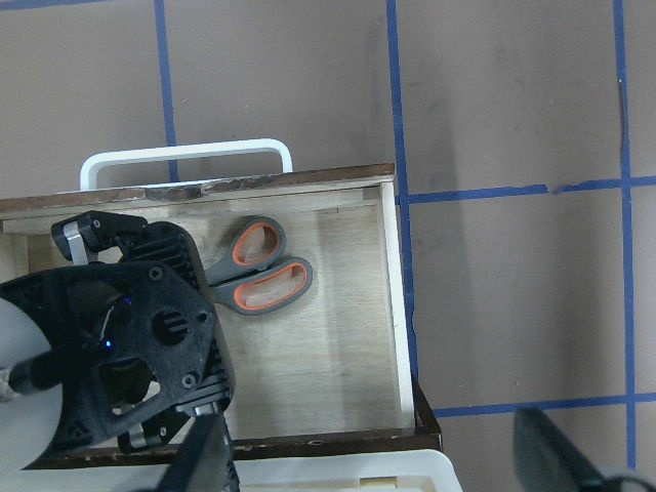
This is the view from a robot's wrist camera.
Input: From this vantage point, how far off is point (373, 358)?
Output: 39.5cm
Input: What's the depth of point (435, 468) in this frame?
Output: 29.8cm
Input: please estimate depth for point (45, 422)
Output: 16.9cm
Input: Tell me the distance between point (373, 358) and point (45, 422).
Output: 26.6cm
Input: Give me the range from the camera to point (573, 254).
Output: 50.7cm
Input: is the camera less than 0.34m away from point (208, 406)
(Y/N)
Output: Y
